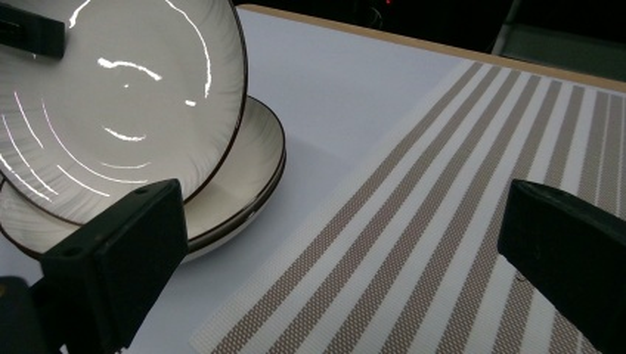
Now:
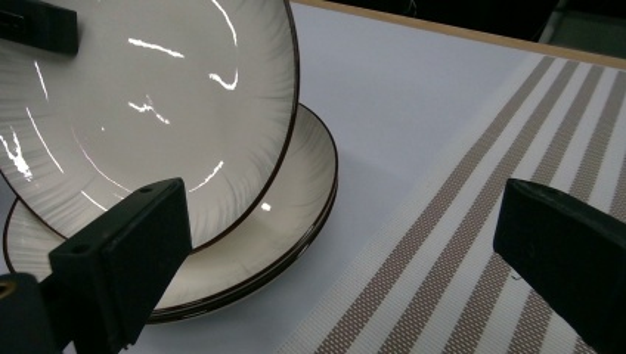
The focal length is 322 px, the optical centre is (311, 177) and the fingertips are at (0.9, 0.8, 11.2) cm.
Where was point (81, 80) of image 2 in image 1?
[66, 80]
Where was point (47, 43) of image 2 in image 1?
[38, 48]
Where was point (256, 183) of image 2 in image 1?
[214, 160]
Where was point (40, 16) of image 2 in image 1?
[33, 26]
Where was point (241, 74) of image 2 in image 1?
[207, 74]
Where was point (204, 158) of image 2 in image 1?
[172, 142]
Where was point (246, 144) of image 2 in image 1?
[207, 130]
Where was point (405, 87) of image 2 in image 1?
[353, 87]
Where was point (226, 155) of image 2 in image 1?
[190, 139]
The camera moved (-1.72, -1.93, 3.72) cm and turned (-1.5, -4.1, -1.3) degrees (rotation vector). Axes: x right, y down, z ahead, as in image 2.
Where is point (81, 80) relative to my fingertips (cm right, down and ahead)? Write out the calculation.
Match in image 1: (66, 80)
Lens distortion: small, but the point shifts too little to triangulate reliably
Depth by eye ≈ 18.0 cm
Right of the camera ≈ -13.0 cm
Down from the camera ≈ -5.5 cm
From the fingertips = (right, down, depth) - fingertips = (-13.0, -5.5, 18.0) - (0.9, 0.8, 11.2) = (-13.9, -6.3, 6.8) cm
Would the fingertips close on that exact spot? no
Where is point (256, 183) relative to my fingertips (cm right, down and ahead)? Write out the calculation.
Match in image 1: (214, 160)
Lens distortion: small
Without the rotation = (214, 160) rotated by (1.5, 4.1, 1.3) degrees = (239, 150)
Disparity in y = 150 - 183 = -33 px
Pixels from centre = 150 - 177 = -27 px
Depth = (focal length · move down - pixels from centre · move ahead) / disparity = (322 · (-1.93) - (-27) · 3.72) / (-33) = (-621.46 - (-100.44)) / (-33) = -521.02 / (-33) = 15.8 cm
Right of the camera = (x - centre x) · depth / focal length = (256 - 311) · 15.8 / 322 = -2.7 cm
Down from the camera = (y - centre y) · depth / focal length = (183 - 177) · 15.8 / 322 = 0.3 cm
From the fingertips = (right, down, depth) - fingertips = (-2.7, 0.3, 15.8) - (0.9, 0.8, 11.2) = (-3.6, -0.5, 4.6) cm
Would the fingertips close on that exact spot? no
